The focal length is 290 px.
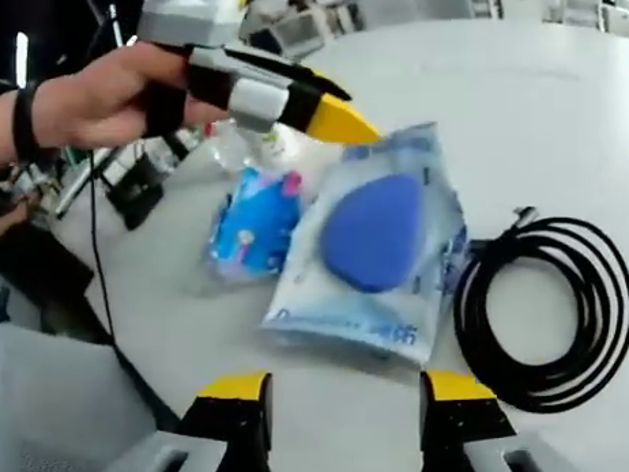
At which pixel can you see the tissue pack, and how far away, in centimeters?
(249,219), 27.5 centimeters

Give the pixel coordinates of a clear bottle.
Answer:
[244,144]

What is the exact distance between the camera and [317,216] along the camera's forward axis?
246 millimetres

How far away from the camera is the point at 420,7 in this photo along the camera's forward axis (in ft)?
2.516

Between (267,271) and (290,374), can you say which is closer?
(290,374)

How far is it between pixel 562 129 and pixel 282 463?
38.7 cm

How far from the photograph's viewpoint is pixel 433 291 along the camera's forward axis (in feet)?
0.513

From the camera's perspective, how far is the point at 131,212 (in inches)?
17.44

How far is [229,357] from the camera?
7.74 inches

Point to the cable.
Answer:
(549, 309)

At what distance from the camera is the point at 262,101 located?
148 millimetres

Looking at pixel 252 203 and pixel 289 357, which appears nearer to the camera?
pixel 289 357

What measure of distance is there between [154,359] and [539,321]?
1.011 ft

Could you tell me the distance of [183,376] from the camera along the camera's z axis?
201mm

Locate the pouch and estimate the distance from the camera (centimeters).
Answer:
(384, 267), 18.5 centimeters

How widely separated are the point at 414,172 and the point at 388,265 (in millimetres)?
99

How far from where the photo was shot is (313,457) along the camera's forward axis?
12.7cm

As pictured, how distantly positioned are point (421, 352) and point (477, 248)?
3.24 inches

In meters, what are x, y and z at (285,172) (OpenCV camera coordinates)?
(-0.033, -0.071, 0.314)

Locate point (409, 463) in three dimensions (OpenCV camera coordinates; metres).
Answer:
(0.046, 0.116, 0.107)

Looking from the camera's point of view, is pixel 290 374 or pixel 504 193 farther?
pixel 504 193
